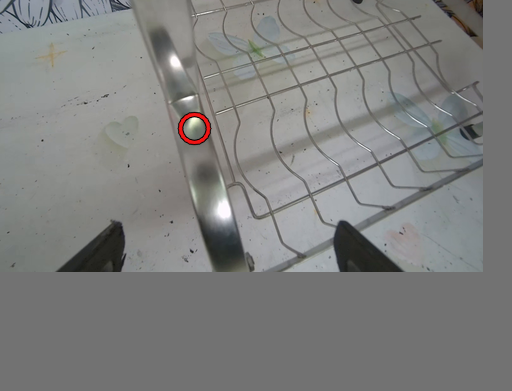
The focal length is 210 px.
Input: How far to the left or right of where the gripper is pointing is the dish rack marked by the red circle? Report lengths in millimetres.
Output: 13 mm to the left
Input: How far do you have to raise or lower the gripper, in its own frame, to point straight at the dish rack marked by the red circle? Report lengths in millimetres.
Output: 51 mm up
